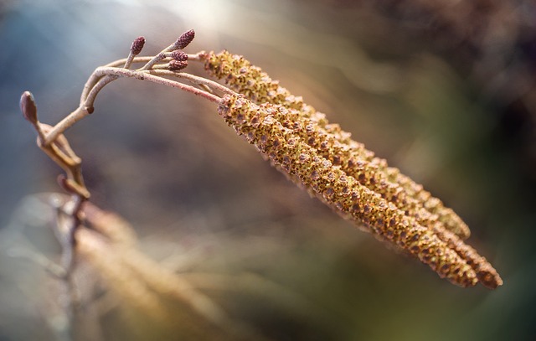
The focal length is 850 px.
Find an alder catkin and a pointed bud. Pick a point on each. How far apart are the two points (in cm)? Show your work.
Alder catkin: pixel (347, 190), depth ≈ 17.2 cm
Pointed bud: pixel (28, 107), depth ≈ 17.8 cm
Offset across the image ≈ 6.8 cm
Depth offset = 17.8 - 17.2 = 0.6 cm
Straight-line distance = √(offset across the image² + depth offset²) = √(6.8² + 0.6²) = 6.8 cm
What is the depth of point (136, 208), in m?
0.204
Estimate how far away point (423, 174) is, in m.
0.224
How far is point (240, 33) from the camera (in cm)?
21.2
